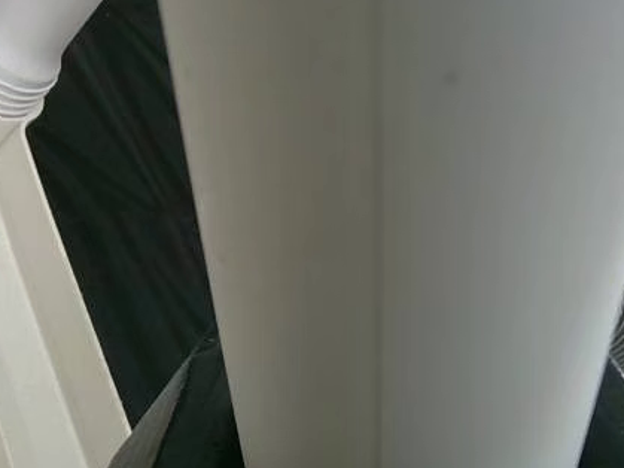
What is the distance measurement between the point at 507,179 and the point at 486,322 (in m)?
0.013

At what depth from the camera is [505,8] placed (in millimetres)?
43

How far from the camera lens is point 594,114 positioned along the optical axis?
47mm

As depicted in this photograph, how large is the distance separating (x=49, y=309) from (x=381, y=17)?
0.257 m

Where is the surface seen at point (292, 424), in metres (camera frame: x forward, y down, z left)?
(0.053, 0.017, 0.002)

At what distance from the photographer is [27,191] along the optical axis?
286 mm

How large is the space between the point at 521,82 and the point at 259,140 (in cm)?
2.1

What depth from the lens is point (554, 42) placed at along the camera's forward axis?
44 mm

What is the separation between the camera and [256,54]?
0.160ft

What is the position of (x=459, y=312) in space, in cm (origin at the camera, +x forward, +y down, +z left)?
(5.2, 0.7, -1.3)

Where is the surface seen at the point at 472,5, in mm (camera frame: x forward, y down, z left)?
(43, -16, -11)

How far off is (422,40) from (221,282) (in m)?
0.028

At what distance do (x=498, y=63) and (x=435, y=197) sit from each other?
11 millimetres

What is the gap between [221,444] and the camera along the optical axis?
2.35 inches

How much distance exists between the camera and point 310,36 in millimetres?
46

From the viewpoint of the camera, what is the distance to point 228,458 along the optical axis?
2.33 inches

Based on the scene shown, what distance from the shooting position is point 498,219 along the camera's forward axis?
0.161ft
